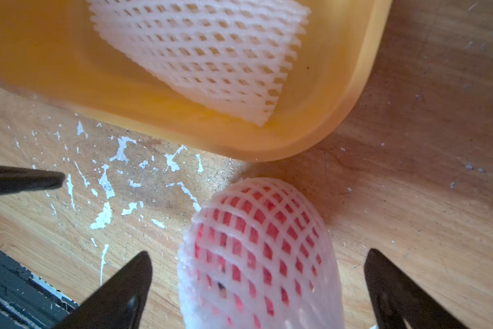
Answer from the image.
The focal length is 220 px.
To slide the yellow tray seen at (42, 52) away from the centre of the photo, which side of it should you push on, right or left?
right
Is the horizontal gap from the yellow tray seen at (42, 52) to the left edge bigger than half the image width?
no
